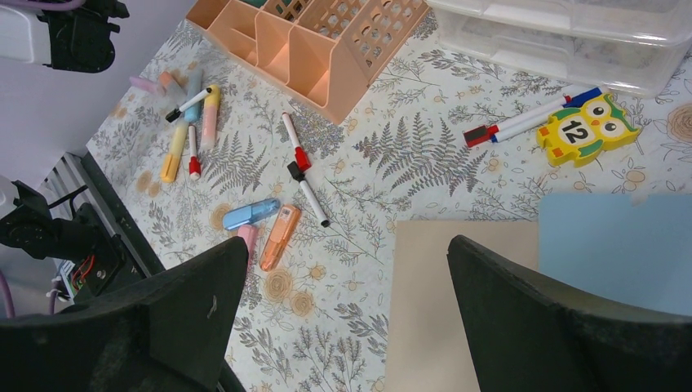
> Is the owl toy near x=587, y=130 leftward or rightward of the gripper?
right
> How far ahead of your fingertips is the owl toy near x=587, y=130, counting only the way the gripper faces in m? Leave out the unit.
0.169
